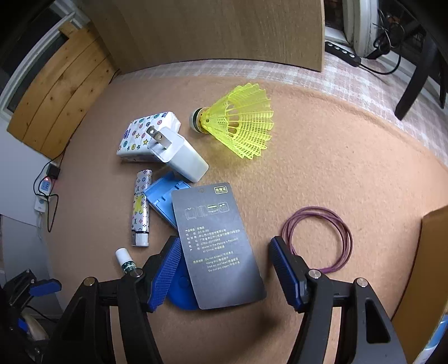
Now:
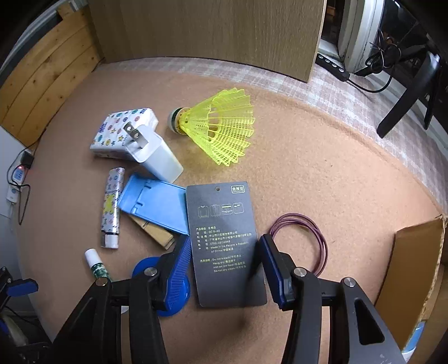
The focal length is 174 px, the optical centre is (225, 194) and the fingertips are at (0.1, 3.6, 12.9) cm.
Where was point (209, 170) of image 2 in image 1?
[234, 165]
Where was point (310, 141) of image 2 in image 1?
[329, 129]
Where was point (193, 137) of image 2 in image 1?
[215, 135]
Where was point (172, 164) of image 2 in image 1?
[197, 162]
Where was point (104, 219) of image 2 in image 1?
[133, 219]
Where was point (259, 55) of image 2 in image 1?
[270, 49]
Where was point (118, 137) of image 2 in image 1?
[143, 141]
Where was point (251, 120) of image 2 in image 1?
[270, 114]
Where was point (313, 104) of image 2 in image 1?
[329, 92]
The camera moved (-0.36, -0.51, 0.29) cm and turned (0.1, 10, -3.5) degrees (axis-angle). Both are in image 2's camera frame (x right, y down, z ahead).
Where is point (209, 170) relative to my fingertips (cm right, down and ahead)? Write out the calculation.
In image 1: (234, 165)
Lens distortion: small
Corrected for the turn = (234, 165) rotated by (-0.1, -10, 3.5) degrees = (205, 165)
Parallax in y = 165 − 170 = -5 px, too small to triangulate
Depth ≈ 14.8 cm
Right of the camera = (x − centre x) × depth / focal length = (209 − 225) × 14.8 / 174 = -1.4 cm
Down from the camera = (y − centre y) × depth / focal length = (170 − 194) × 14.8 / 174 = -2.0 cm
Offset = (right, down, depth) − fingertips = (-1.4, -2.0, 14.8) − (0.1, 3.6, 12.9) = (-1.5, -5.6, 1.9) cm
Is that point where the fingertips would close? no
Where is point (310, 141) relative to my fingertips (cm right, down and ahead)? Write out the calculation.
In image 1: (329, 129)
Lens distortion: too large to triangulate
Depth ≈ 14.4 cm
Right of the camera ≈ 8.0 cm
Down from the camera ≈ -5.0 cm
Offset = (right, down, depth) − fingertips = (8.0, -5.0, 14.4) − (0.1, 3.6, 12.9) = (7.9, -8.6, 1.5) cm
Is that point where the fingertips would close? no
